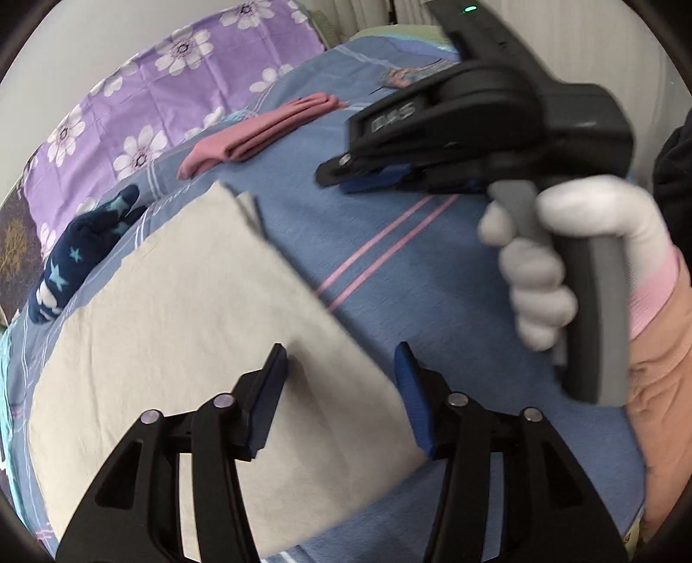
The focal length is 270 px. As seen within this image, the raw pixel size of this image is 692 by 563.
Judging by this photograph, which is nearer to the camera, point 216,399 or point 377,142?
point 216,399

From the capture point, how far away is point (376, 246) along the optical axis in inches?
6.40

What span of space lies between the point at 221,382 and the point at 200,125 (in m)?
0.950

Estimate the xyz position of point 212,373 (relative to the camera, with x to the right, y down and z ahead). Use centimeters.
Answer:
(-7.4, 5.1, 13.2)

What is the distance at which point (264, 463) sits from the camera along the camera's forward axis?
0.330ft

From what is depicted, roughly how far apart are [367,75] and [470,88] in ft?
1.938

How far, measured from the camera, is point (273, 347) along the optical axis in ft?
0.384

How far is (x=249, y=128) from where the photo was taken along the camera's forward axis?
0.275 meters

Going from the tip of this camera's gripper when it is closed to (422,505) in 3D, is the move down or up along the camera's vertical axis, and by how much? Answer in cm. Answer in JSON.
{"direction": "down", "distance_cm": 6.2}

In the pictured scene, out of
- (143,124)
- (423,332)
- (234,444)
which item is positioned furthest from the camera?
(143,124)

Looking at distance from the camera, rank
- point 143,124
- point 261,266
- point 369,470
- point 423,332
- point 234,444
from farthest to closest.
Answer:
point 143,124, point 261,266, point 423,332, point 369,470, point 234,444

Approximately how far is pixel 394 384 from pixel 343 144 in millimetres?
214

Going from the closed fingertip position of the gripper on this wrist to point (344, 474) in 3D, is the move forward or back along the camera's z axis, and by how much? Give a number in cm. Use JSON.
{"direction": "back", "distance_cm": 3.8}

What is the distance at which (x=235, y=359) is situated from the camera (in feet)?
0.442

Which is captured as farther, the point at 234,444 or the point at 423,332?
the point at 423,332

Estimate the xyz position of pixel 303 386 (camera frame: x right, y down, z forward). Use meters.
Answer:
(-0.019, 0.050, 0.120)

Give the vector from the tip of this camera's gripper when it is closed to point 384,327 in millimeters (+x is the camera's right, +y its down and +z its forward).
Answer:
(22, -11, 7)

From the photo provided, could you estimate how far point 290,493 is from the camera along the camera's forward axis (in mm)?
90

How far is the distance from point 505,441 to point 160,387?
0.184 m

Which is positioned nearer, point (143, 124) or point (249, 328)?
point (249, 328)

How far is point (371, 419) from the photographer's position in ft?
0.347

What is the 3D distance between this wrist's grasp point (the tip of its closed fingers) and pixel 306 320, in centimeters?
2.5

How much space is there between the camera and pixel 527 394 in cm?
10.3

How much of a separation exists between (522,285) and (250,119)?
39.6 cm

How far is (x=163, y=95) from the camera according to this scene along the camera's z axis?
2.057 ft

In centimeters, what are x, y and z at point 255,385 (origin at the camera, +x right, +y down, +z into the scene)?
(-3.1, 3.6, 8.6)
